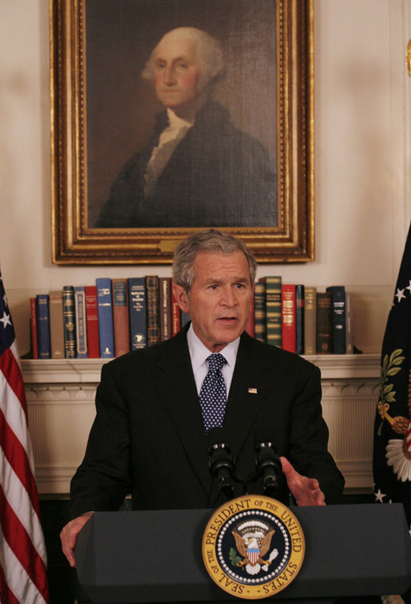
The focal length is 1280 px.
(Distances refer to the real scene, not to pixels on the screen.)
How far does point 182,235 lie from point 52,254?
739 mm

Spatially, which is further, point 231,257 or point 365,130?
point 365,130

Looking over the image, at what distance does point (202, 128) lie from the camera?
7242 mm

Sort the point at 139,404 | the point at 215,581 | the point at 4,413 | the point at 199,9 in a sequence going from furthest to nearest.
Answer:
the point at 199,9, the point at 4,413, the point at 139,404, the point at 215,581

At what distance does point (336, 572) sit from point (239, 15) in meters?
5.08

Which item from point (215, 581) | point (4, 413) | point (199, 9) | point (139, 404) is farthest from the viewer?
point (199, 9)

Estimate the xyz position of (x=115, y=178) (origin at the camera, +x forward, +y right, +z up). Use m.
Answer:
(7.24, -0.51, 0.70)

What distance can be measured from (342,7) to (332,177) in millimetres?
977

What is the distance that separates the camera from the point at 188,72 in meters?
7.22

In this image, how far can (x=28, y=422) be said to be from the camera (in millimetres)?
6383

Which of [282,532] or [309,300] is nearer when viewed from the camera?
[282,532]

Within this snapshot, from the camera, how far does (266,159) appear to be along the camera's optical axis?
729 cm

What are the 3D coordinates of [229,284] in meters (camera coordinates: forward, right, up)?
(4.61, 0.09, 0.06)

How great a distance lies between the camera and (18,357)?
6328mm

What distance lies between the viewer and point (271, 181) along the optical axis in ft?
23.9

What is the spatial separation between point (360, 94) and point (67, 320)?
215cm

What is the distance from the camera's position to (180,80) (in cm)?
723

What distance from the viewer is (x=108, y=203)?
7230 millimetres

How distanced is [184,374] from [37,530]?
5.88 ft

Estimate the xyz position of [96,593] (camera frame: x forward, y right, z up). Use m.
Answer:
(2.65, -0.22, -0.60)

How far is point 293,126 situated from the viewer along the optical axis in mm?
7246

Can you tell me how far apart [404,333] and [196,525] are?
11.9 feet
